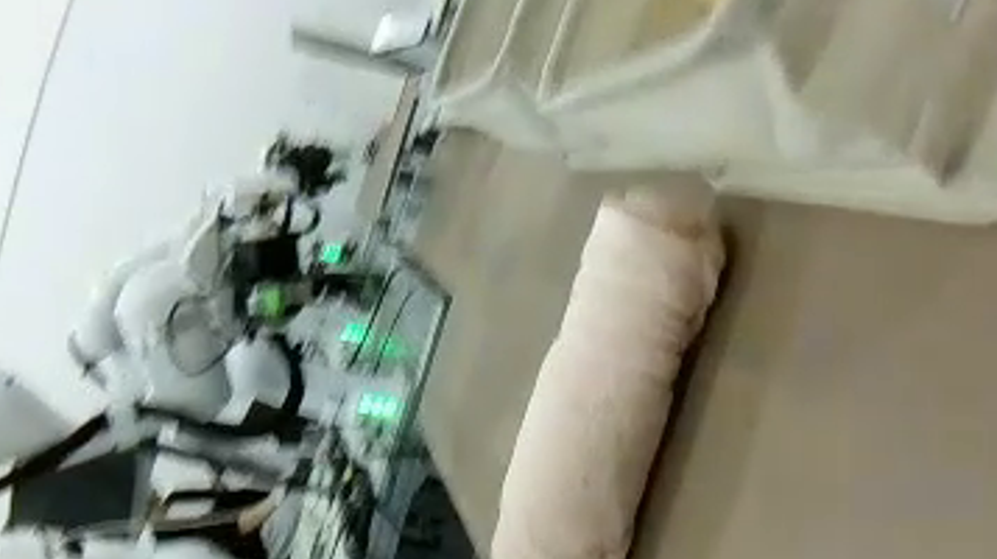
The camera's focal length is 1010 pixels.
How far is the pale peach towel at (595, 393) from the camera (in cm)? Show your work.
Physical span ≈ 6.8 cm
Opposite edges: (540, 375), (665, 417)
Span in pixels = √((665 - 540)² + (417 - 375)²) = 132 px
Distance = focal length × physical span / span in pixels = 1010 × 6.8 / 132 = 52.0 cm
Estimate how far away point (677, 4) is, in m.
0.540
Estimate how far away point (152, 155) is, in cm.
432.1
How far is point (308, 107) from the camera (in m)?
4.528
